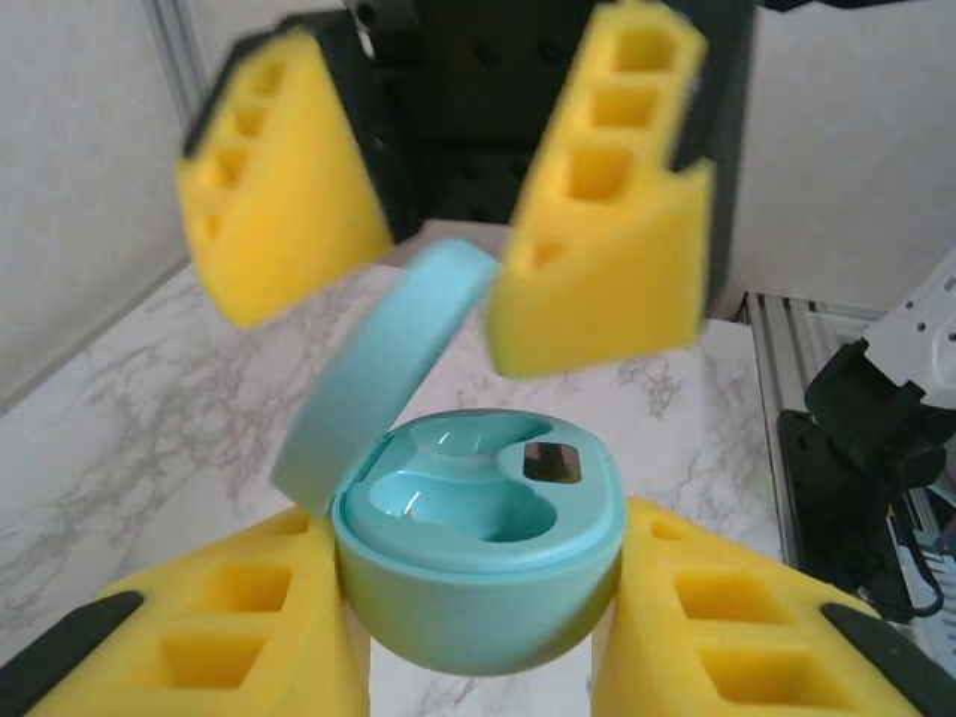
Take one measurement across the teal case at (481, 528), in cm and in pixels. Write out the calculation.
Real size ≈ 4.5 cm
Endpoints: (358, 329), (559, 654)
Size in the image = √((559 − 358)² + (654 − 329)²) = 382 px
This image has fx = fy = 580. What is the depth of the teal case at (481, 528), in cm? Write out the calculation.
Distance = focal length × real size / size in the image = 580 × 4.5 / 382 = 6.8 cm
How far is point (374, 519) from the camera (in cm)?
6.8
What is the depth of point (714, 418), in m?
0.56
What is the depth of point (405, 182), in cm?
16.4
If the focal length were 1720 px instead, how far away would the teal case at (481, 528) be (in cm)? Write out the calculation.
Distance = focal length × real size / size in the image = 1720 × 4.5 / 382 = 20.3 cm
